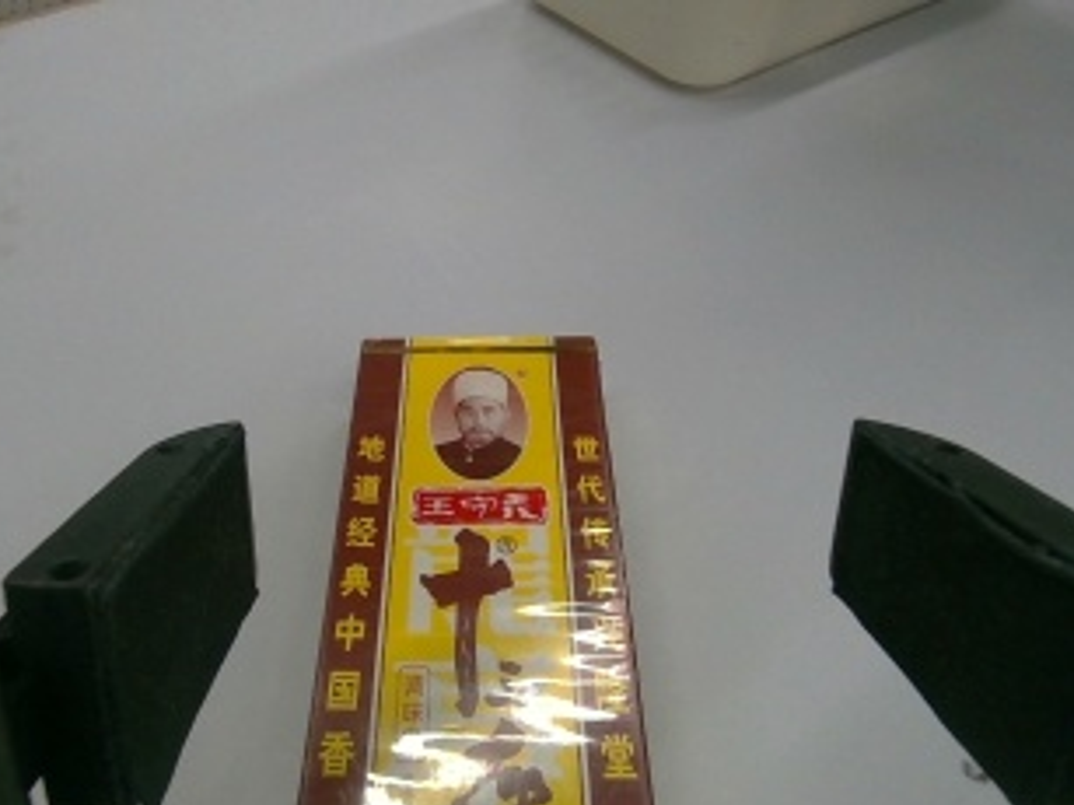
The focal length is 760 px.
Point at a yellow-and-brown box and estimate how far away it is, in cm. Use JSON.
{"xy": [474, 729], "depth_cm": 13.0}
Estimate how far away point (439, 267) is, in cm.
24.3
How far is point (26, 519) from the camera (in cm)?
18.7
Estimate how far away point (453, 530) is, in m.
0.155
